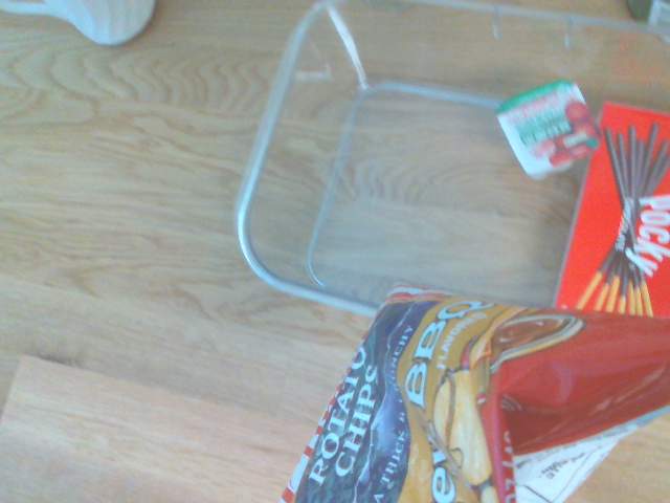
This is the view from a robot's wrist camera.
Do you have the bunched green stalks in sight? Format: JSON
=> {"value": false}
